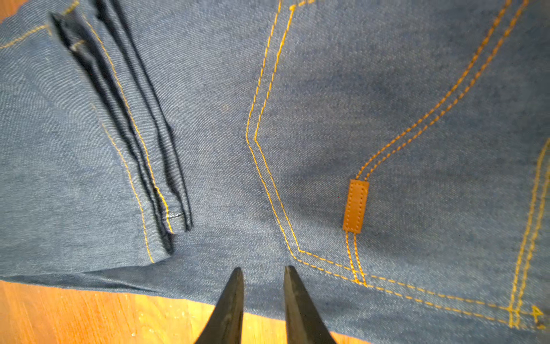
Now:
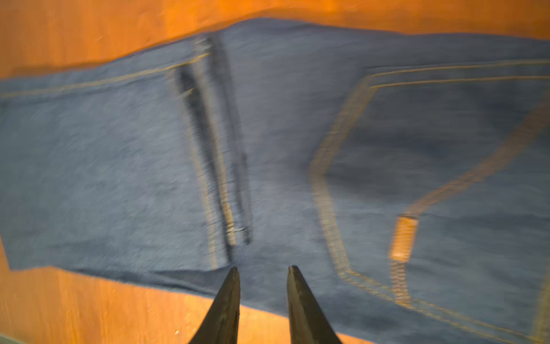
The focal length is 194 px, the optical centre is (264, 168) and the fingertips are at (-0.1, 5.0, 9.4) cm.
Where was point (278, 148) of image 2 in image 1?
[205, 111]
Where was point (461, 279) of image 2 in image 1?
[421, 246]
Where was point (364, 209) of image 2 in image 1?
[309, 176]
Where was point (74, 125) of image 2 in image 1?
out of view
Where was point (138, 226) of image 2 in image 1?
[66, 223]
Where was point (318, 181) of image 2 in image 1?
[256, 147]
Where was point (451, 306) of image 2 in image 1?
[412, 280]
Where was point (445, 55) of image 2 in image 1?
out of view
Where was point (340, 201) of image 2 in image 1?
[282, 169]
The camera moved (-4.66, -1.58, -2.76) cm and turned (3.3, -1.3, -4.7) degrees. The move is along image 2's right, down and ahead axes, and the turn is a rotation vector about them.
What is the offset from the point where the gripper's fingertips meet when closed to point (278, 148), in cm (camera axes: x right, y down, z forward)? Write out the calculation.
Match in image 1: (205, 111)
Lens distortion: small
Corrected for the turn = (205, 111) rotated by (-3.3, 1.3, 4.7) degrees = (215, 119)
Shift in x = 215 - 278 = -63 px
Pixels from centre = 215 - 264 = -49 px
Depth = (focal length * move right - pixels from centre * move ahead) / shift = (194 * (-4.66) - (-49) * (-2.76)) / (-63) = (-904.04 - 135.24) / (-63) = -1039.28 / (-63) = 16.5 cm
Right of the camera = (x - centre x) * depth / focal length = (278 - 264) * 16.5 / 194 = 1.2 cm
Down from the camera = (y - centre y) * depth / focal length = (148 - 168) * 16.5 / 194 = -1.7 cm
Offset = (right, down, depth) - fingertips = (1.2, -1.7, 16.5) - (-0.1, 5.0, 9.4) = (1.3, -6.7, 7.1) cm
Between the fingers? no
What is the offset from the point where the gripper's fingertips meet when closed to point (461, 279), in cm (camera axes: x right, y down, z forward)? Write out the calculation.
Match in image 1: (421, 246)
Lens distortion: small
Corrected for the turn = (421, 246) rotated by (-3.3, 1.3, 4.7) degrees = (425, 274)
Shift in x = 425 - 461 = -36 px
Pixels from centre = 425 - 264 = 161 px
Depth = (focal length * move right - pixels from centre * move ahead) / shift = (194 * (-4.66) - 161 * (-2.76)) / (-36) = (-904.04 - (-444.36)) / (-36) = -459.68 / (-36) = 12.8 cm
Right of the camera: about 13.1 cm
Down from the camera: about 6.9 cm
Offset = (right, down, depth) - fingertips = (13.1, 6.9, 12.8) - (-0.1, 5.0, 9.4) = (13.2, 1.9, 3.4) cm
Between the fingers? no
